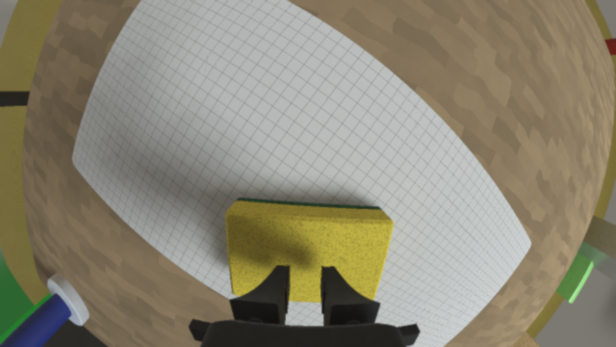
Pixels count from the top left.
From the TCP, which is closer: the sponge at (306,244) or the spot at (426,94)? Answer: sponge at (306,244)
In the wrist view, how should the gripper be shifted to sit in line with the spot at (424,92)? Measure in cm. Digits only. Positive means right and down. Answer: [8.3, -10.6]
Fingertips to the spot at (343,43), what's the distance? Measure in cm. Digits only. Answer: 14.2
